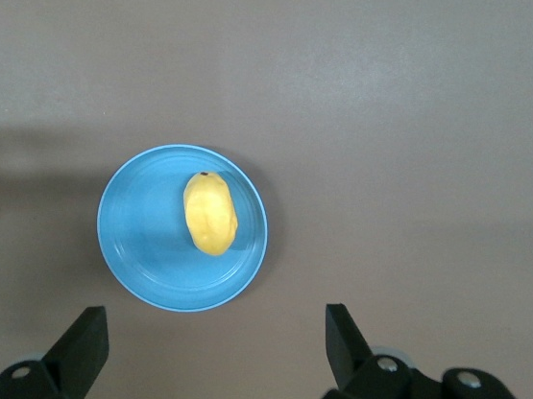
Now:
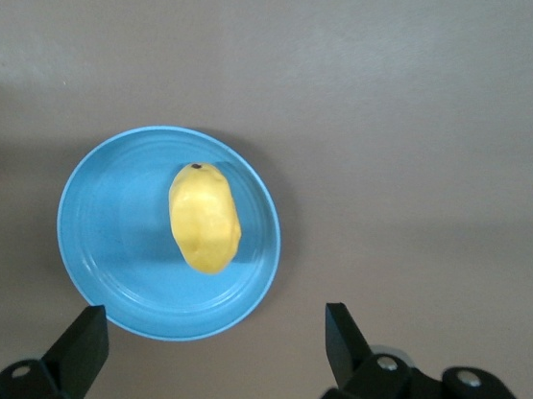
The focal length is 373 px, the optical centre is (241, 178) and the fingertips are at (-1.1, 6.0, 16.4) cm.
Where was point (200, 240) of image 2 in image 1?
[207, 227]
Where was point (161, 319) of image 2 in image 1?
[175, 295]
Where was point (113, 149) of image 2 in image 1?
[141, 162]
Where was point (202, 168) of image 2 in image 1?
[208, 175]
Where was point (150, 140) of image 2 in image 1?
[168, 155]
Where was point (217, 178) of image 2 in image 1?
[219, 182]
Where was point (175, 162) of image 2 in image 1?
[188, 172]
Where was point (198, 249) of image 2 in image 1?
[205, 234]
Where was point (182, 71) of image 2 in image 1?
[193, 104]
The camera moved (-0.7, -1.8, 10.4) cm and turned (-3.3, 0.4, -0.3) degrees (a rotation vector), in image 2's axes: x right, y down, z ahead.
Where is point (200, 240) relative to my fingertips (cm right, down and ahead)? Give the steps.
Same point in image 1: (207, 227)
Lens distortion: small
Corrected for the turn = (207, 227) rotated by (3.3, -0.4, 0.3) degrees = (204, 205)
Shift in y = 205 - 240 = -35 px
Pixels from centre = 205 - 178 = 27 px
Depth = (focal length * move down - pixels from centre * move ahead) / shift = (373 * (-1.8) - 27 * 10.4) / (-35) = (-671.4 - 280.8) / (-35) = -952.2 / (-35) = 27.2 cm
Right of the camera = (x - centre x) * depth / focal length = (200 - 241) * 27.2 / 373 = -3.0 cm
Down from the camera = (y - centre y) * depth / focal length = (240 - 178) * 27.2 / 373 = 4.5 cm
Offset = (right, down, depth) - fingertips = (-3.0, 4.5, 27.2) - (-1.1, 6.0, 16.4) = (-1.9, -1.5, 10.8) cm
Between the fingers? no
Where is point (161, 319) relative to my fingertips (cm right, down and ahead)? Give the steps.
Same point in image 1: (175, 295)
Lens distortion: small
Corrected for the turn = (175, 295) rotated by (3.3, -0.4, 0.3) degrees = (173, 272)
Shift in y = 272 - 319 = -47 px
Pixels from centre = 272 - 178 = 94 px
Depth = (focal length * move down - pixels from centre * move ahead) / shift = (373 * (-1.8) - 94 * 10.4) / (-47) = (-671.4 - 977.6) / (-47) = -1649 / (-47) = 35.1 cm
Right of the camera: about -7.5 cm
Down from the camera: about 13.5 cm
Offset = (right, down, depth) - fingertips = (-7.5, 13.5, 35.1) - (-1.1, 6.0, 16.4) = (-6.4, 7.5, 18.7) cm
Between the fingers? no
